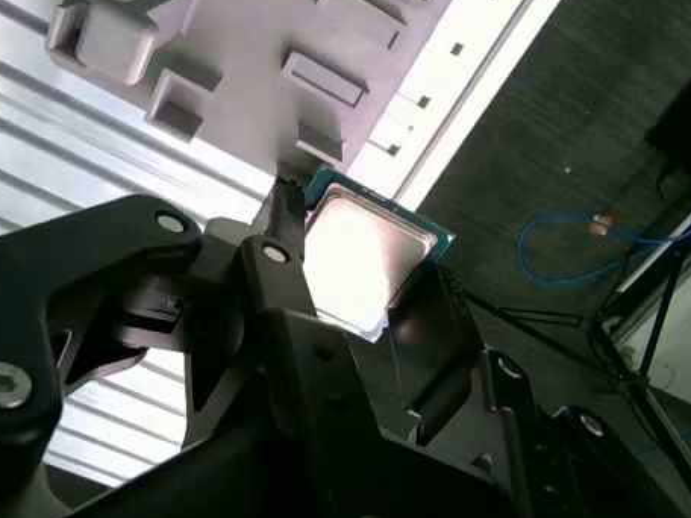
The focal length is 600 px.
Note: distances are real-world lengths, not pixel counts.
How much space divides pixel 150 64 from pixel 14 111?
11.1 centimetres

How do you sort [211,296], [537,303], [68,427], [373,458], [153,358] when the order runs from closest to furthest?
1. [373,458]
2. [211,296]
3. [153,358]
4. [68,427]
5. [537,303]

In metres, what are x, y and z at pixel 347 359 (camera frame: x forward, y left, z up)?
(0.089, 0.000, -0.015)

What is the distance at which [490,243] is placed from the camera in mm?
1440

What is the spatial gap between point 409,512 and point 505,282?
147.5 centimetres

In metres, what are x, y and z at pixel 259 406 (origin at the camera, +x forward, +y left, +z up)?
(0.085, 0.012, -0.021)

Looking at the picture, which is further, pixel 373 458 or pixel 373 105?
pixel 373 105

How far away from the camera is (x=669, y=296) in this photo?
1240 mm

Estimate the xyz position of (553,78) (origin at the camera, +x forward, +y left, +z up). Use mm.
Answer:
(1251, -420, 365)

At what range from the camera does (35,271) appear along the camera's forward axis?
0.259 feet

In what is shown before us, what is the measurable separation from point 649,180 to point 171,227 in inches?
56.99

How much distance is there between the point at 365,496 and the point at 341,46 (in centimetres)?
37.0

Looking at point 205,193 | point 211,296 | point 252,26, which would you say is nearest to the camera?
point 211,296

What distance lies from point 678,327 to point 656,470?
667mm

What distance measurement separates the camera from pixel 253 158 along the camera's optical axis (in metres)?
0.43

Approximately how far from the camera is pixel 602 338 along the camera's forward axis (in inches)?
53.24

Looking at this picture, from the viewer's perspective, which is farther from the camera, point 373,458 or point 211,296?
point 211,296

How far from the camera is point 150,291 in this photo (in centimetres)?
10.2

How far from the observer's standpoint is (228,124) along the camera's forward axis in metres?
0.42

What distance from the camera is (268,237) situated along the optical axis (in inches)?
4.60

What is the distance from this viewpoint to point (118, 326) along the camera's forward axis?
10.2 centimetres

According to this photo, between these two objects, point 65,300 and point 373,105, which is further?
point 373,105
